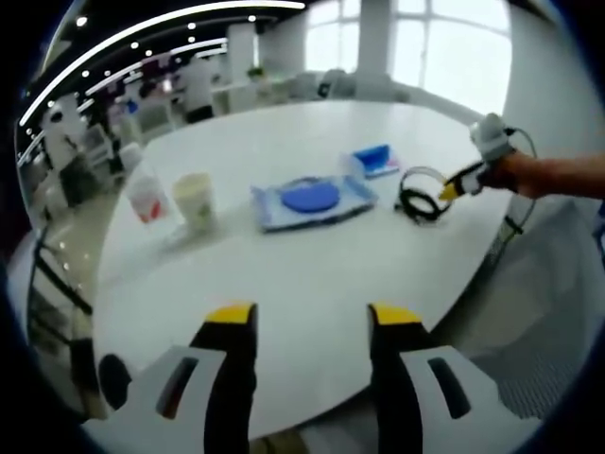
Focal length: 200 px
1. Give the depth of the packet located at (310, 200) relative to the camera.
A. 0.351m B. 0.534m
A
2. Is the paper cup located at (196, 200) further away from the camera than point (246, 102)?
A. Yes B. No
B
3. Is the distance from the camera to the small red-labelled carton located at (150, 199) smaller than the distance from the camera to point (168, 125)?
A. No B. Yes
B
